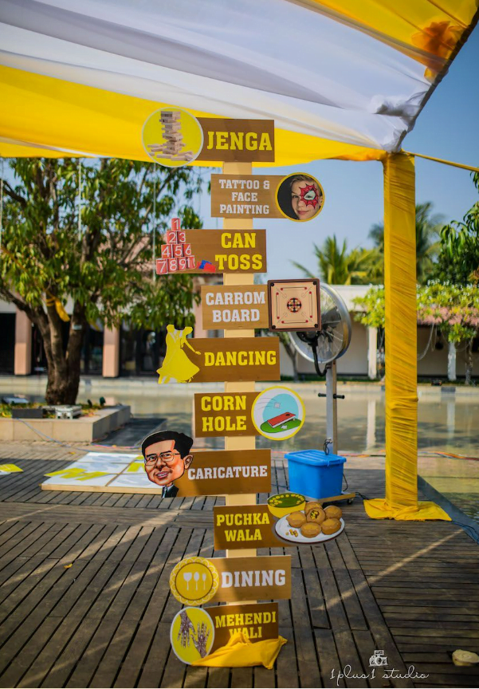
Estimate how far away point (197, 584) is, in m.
2.93
